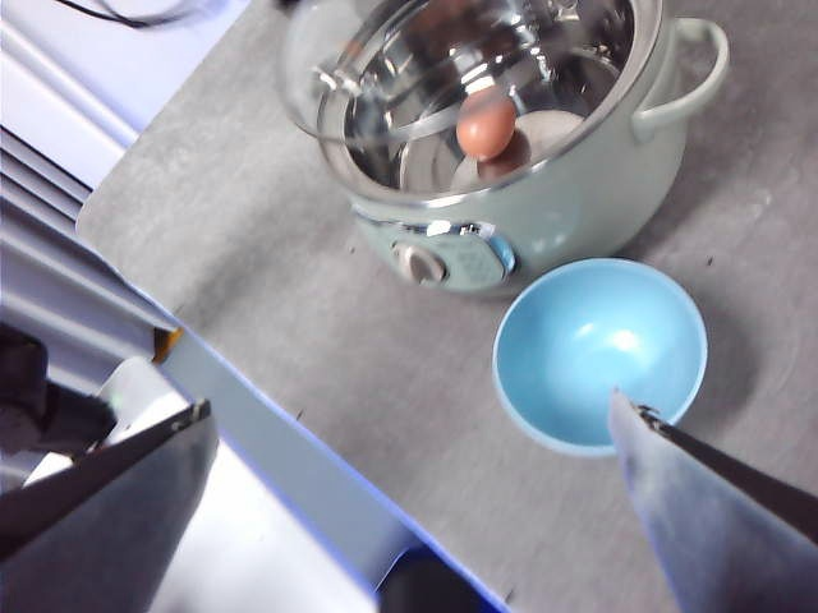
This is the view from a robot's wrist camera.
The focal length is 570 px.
In the camera view, is neither 'the gripper is right of the brown egg at (x=487, y=111)' nor 'the brown egg at (x=487, y=111) is left of the gripper' false? -> no
Placing a thin print of this photo face down on a lightbox and looking down through the paper, which side would the bowl at (x=601, y=326) appear on: left or right? -> left
